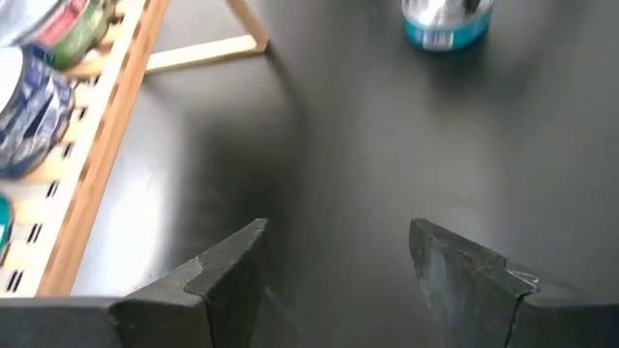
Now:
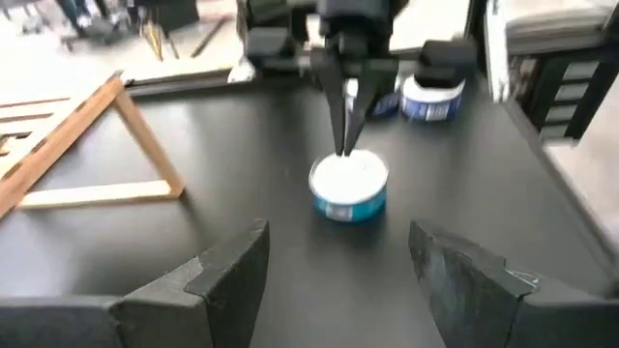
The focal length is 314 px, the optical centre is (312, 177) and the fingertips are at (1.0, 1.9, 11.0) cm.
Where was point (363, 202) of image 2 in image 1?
[466, 25]
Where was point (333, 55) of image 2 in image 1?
out of view
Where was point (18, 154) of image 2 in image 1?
[135, 13]
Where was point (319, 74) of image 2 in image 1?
out of view
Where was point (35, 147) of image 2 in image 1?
[145, 4]
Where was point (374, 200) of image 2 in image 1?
[480, 21]
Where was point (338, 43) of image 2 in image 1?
out of view
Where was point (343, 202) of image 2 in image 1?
[444, 27]
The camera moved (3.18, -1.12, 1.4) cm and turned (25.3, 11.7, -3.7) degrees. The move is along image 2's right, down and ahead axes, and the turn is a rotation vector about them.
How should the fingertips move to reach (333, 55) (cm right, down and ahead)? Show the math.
Same point in image 1: out of view, so can't triangulate
Estimated depth ≈ 26.2 cm
Right of the camera = (x − centre x) × depth / focal length = (333 − 312) × 26.2 / 314 = 1.8 cm
Down from the camera = (y − centre y) × depth / focal length = (55 − 177) × 26.2 / 314 = -10.2 cm
Offset = (right, down, depth) − fingertips = (1.8, -10.2, 26.2) − (1.0, 1.9, 11.0) = (0.8, -12.1, 15.2) cm
Would closing now pinch that exact spot? no
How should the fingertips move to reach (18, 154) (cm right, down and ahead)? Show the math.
Same point in image 1: (135, 13)
Lens distortion: small
With the camera's turn undone = (135, 13) rotated by (-25.3, -11.7, 3.7) degrees = (77, 142)
Shift in x = 77 − 18 = 59 px
Pixels from centre = 77 − 312 = -235 px
Depth = (focal length × move right − pixels from centre × move ahead) / shift = (314 × 3.18 − (-235) × 1.4) / 59 = (998.52 − (-329)) / 59 = 1327.52 / 59 = 22.5 cm
Right of the camera ≈ -21.3 cm
Down from the camera ≈ -1.7 cm
Offset = (right, down, depth) − fingertips = (-21.3, -1.7, 22.5) − (1.0, 1.9, 11.0) = (-22.3, -3.6, 11.5) cm
Would closing now pinch that exact spot? no
